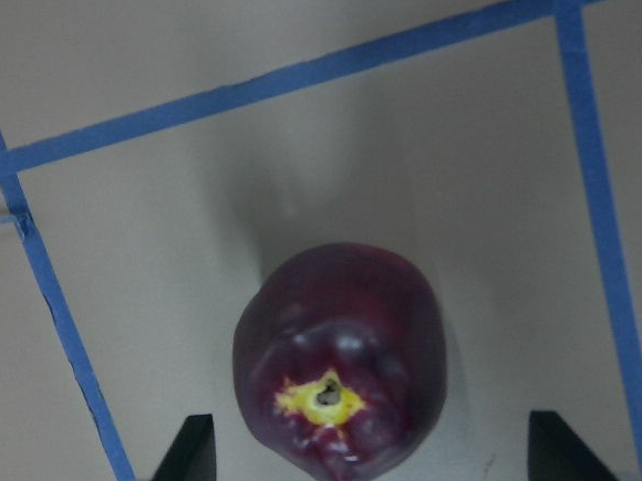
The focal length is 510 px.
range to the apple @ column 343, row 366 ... 15.9 cm
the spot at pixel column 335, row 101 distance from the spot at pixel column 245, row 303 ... 9.6 cm
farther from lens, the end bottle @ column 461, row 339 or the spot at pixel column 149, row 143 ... no end bottle in this image
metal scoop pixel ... can't see any metal scoop
